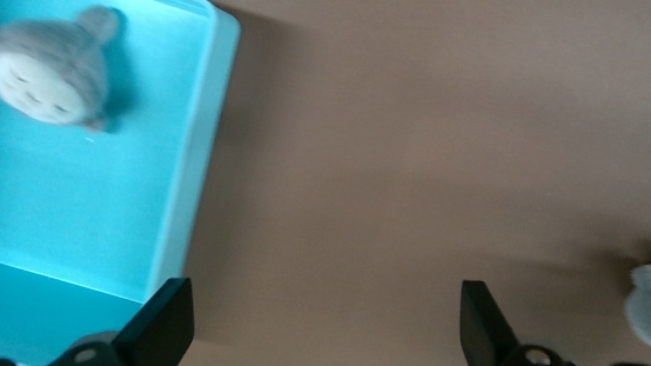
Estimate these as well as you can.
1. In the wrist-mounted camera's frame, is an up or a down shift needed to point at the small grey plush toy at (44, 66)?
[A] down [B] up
[B]
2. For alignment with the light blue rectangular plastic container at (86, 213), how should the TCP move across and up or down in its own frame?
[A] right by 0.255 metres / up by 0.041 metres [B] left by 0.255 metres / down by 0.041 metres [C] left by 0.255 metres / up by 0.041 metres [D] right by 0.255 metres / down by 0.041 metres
[B]
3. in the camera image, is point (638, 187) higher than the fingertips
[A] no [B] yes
[B]
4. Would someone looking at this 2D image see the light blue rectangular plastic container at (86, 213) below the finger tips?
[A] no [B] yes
[A]
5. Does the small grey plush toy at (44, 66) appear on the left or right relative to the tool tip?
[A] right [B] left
[B]
